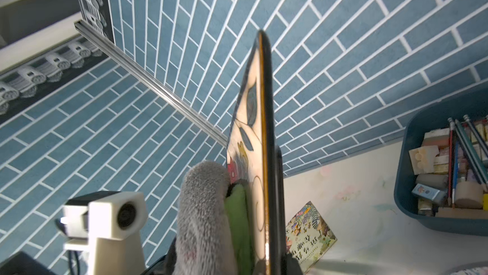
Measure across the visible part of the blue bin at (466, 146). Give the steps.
Actual span ≈ 24.4 cm
Edges: (466, 93), (466, 234)
Span in pixels = 234 - 93 = 141 px
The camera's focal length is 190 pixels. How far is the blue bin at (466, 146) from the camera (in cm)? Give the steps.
Distance from the camera = focal length × actual span / span in pixels = 190 × 24.4 / 141 = 32.9 cm
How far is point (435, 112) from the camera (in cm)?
39.6
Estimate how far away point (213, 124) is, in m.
0.847
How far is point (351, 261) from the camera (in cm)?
40.7
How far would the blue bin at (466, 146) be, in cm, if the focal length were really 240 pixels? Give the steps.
Distance from the camera = focal length × actual span / span in pixels = 240 × 24.4 / 141 = 41.5 cm
